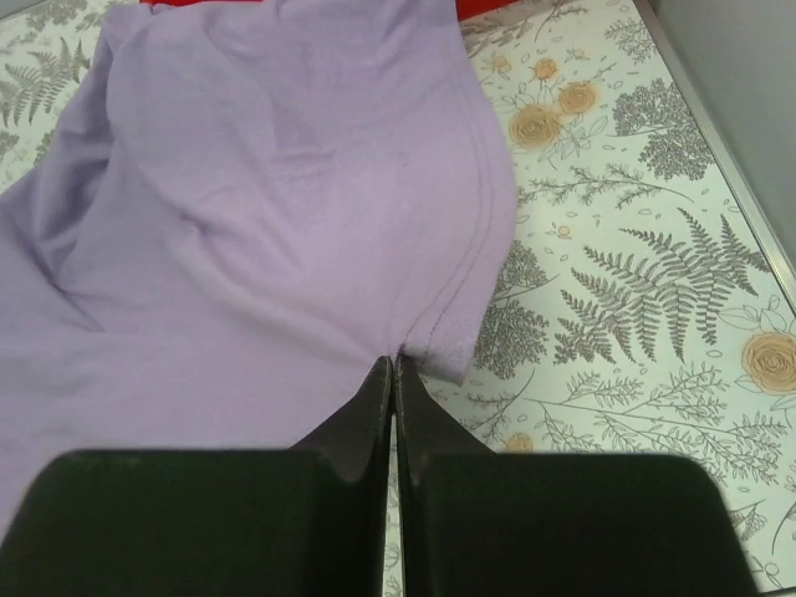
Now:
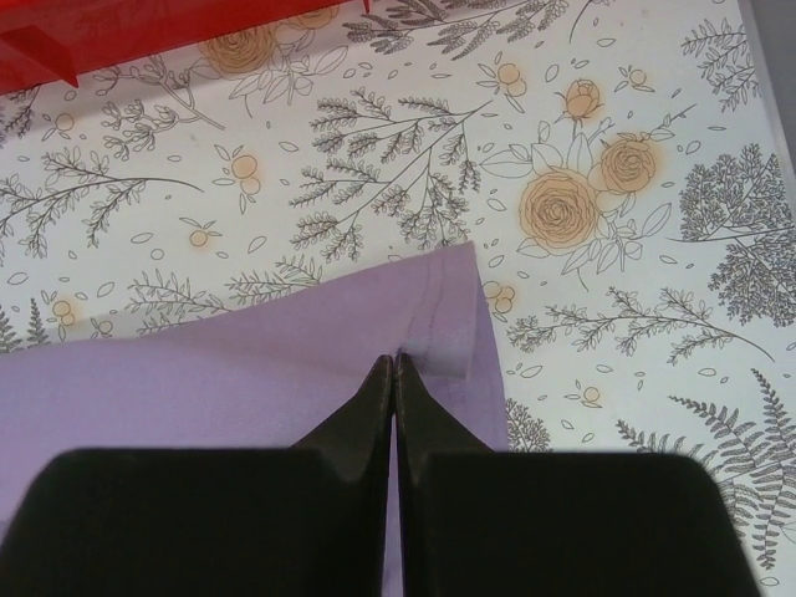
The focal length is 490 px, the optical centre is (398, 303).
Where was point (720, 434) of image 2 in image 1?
[660, 251]
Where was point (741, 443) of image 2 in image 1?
[677, 256]
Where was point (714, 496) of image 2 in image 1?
on the gripper
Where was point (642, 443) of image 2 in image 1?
[603, 259]
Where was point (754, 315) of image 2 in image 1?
[674, 174]
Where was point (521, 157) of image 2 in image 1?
[509, 102]
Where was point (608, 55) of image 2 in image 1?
[559, 45]
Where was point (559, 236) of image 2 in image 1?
[535, 141]
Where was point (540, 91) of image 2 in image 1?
[519, 68]
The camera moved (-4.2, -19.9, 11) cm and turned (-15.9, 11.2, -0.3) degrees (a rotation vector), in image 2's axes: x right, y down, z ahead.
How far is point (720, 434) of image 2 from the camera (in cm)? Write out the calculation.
Same point in image 1: (660, 251)
Lens distortion: small
Without the rotation = (660, 251) rotated by (15.9, -11.2, 0.3) degrees = (560, 117)
Disparity in y = 117 - 434 = -317 px
Pixels from centre = 117 - 303 = -186 px
Depth = (focal length * move down - pixels from centre * move ahead) / disparity = (490 * (-19.9) - (-186) * 11) / (-317) = (-9751 - (-2046)) / (-317) = -7705 / (-317) = 24.3 cm
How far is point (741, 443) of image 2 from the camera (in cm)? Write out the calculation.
Same point in image 1: (677, 256)
Lens distortion: small
Without the rotation = (677, 256) rotated by (15.9, -11.2, 0.3) degrees = (575, 123)
Disparity in y = 123 - 443 = -320 px
Pixels from centre = 123 - 303 = -180 px
Depth = (focal length * move down - pixels from centre * move ahead) / disparity = (490 * (-19.9) - (-180) * 11) / (-320) = (-9751 - (-1980)) / (-320) = -7771 / (-320) = 24.3 cm
